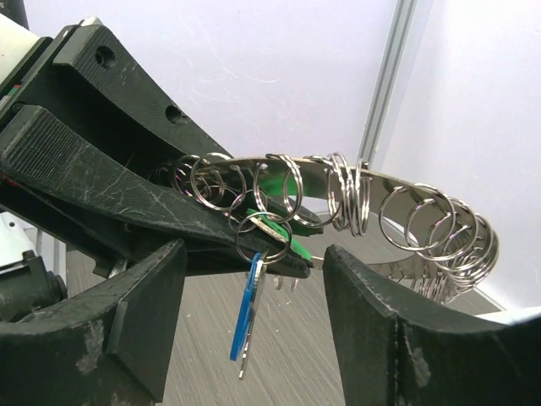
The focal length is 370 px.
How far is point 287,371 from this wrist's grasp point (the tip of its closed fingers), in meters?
0.41

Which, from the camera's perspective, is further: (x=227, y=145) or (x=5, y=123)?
(x=227, y=145)

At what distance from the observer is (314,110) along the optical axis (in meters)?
0.85

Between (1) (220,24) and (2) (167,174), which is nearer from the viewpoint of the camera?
(2) (167,174)

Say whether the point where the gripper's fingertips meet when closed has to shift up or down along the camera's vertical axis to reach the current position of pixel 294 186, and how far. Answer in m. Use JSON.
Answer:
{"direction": "up", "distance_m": 0.026}

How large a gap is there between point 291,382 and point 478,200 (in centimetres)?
51.7

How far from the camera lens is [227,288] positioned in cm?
63.0

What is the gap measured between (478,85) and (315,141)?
35.1 cm

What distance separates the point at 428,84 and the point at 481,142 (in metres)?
0.18

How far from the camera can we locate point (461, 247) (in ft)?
0.42

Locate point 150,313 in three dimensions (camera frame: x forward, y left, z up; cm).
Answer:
(10.1, 3.4, -3.1)

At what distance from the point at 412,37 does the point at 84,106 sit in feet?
2.79

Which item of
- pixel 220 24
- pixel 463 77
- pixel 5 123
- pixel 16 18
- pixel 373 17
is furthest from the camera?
pixel 373 17

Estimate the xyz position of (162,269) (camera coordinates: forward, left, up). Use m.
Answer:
(0.114, 0.034, -0.021)

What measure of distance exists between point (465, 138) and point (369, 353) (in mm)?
768

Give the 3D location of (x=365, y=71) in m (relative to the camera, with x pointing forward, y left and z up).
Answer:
(0.859, -0.221, 0.306)

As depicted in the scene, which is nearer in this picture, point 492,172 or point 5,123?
point 5,123

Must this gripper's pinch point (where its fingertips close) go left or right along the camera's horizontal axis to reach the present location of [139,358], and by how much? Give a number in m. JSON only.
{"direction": "left", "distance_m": 0.026}

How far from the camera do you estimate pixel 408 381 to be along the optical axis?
65mm

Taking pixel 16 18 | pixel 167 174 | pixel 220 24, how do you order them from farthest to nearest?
pixel 220 24
pixel 16 18
pixel 167 174

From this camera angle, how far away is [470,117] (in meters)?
0.73

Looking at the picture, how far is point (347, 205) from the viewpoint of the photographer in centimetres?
12.5

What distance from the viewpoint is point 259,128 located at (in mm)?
807

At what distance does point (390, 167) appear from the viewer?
924 mm

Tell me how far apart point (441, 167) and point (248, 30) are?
0.49 m

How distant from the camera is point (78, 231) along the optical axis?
0.15 meters

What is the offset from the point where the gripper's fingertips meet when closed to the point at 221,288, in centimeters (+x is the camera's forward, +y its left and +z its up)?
(47.9, 7.8, -12.8)
